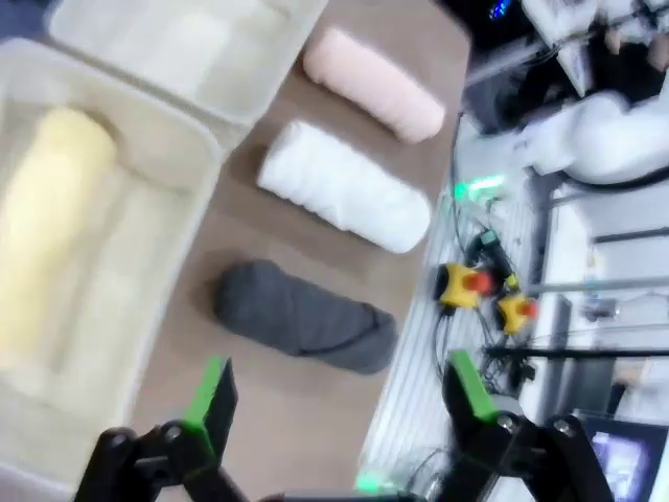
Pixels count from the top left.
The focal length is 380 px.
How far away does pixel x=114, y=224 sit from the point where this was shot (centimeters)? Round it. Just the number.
33

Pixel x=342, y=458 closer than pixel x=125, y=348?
no

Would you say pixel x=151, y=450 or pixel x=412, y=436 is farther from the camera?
pixel x=412, y=436

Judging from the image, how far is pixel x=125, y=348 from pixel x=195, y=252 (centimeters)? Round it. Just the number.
12

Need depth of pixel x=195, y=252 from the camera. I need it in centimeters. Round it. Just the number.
37

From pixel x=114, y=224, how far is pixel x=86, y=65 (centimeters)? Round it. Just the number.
16

